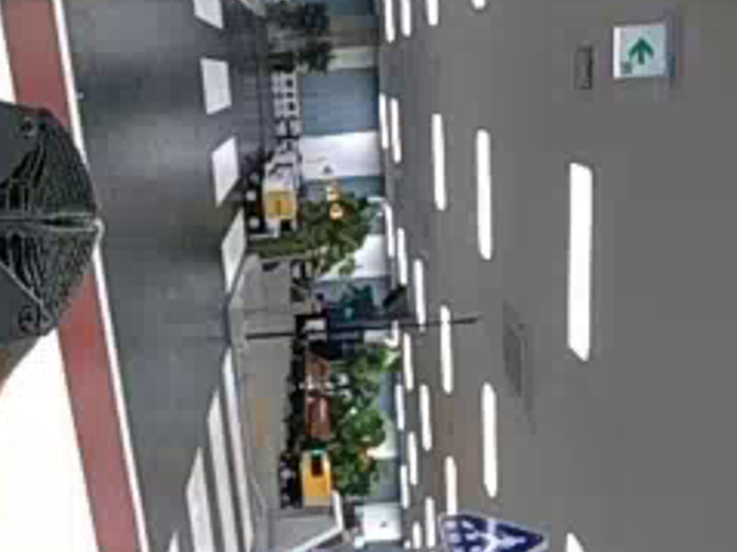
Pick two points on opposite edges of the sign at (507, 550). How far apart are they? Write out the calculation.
True size ≈ 48.7 cm
Opposite edges: (445, 550), (547, 550)
Size in the image = 547 - 445 = 102 px
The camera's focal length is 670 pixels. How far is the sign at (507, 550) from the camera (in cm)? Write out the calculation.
Depth = focal length * true size / size in the image = 670 * 48.7 / 102 = 319.9 cm
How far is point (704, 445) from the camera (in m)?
3.018
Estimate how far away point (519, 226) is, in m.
5.643
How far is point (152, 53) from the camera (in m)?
4.614
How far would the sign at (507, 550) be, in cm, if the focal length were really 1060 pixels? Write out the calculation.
Depth = focal length * true size / size in the image = 1060 * 48.7 / 102 = 506.1 cm
